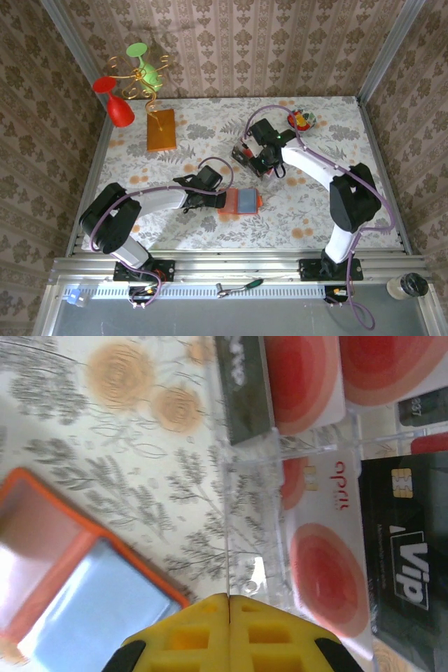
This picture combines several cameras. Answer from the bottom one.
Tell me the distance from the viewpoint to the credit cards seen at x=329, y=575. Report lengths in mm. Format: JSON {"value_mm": 124}
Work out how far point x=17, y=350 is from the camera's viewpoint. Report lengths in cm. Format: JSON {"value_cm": 17.0}
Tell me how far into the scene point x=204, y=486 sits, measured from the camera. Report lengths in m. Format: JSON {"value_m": 0.177}
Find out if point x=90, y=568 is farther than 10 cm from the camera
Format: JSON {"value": true}
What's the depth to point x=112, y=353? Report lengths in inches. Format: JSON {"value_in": 6.6}
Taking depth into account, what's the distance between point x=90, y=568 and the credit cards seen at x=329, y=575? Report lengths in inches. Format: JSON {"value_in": 5.8}
